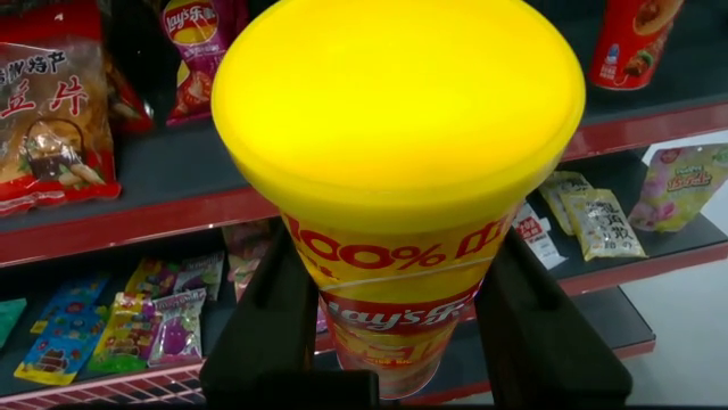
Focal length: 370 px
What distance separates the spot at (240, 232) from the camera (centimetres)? 88.0
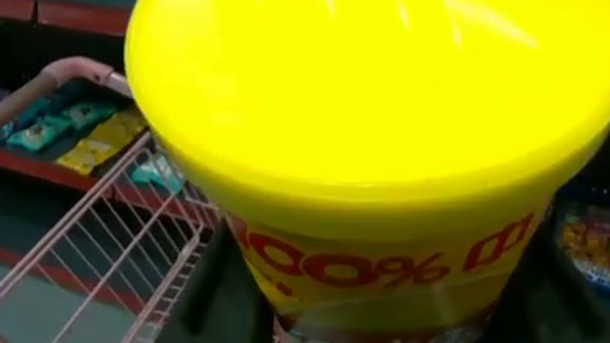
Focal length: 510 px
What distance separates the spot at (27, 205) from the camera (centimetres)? 173.2
